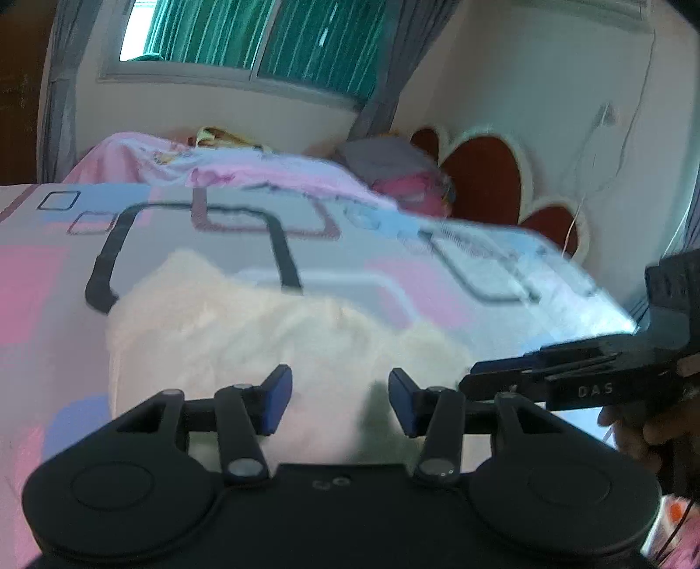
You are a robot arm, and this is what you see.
I want to know how far point (231, 57) is from the camera. Report lengths in inches.
Answer: 51.2 inches
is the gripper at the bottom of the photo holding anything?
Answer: no, its jaws are open and don't seem to be gripping anything.
Measure how much further back point (89, 390) is relative to point (469, 521). Report lengths in inches.
Answer: 4.9 inches
At what distance from the camera does point (373, 135) appear in inches?
Answer: 74.0 inches
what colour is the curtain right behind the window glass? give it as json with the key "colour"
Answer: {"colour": "green"}
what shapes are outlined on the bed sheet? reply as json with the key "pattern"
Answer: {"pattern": "rounded rectangles"}
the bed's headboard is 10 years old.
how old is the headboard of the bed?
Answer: the headboard is 10 years old.
From the camera's point of view, is the spot near (228, 171) or the red petal-shaped headboard near (486, 171) farther away?
Answer: the red petal-shaped headboard
